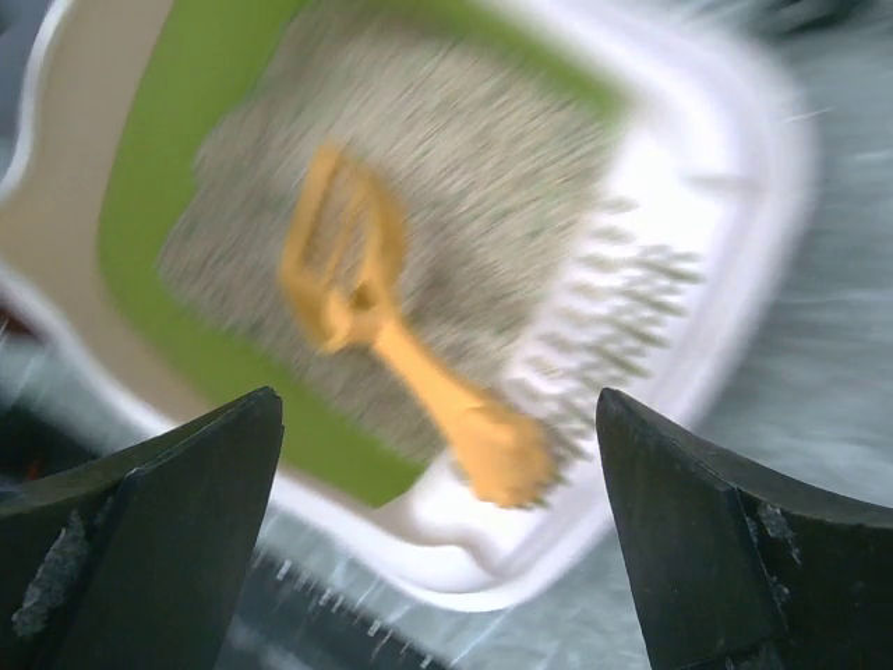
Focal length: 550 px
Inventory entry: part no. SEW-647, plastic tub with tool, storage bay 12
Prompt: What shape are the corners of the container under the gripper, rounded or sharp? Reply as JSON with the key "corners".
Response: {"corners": "rounded"}

Prompt: How far must the end effector move forward until its tips are level with the spot at x=489, y=440? Report lengths in inches. Just the number.
Response: 1.1

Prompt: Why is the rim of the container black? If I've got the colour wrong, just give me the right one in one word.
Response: White

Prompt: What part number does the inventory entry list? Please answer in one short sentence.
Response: The part number listed is SEW-647.

Prompt: Which direction and how far sideways to align the fingertips with the spot at x=489, y=440? Report lengths in inches. Just the number. Count right as positive.
Response: 0.7

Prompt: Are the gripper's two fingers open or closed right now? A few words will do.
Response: Open, with a gap between them.

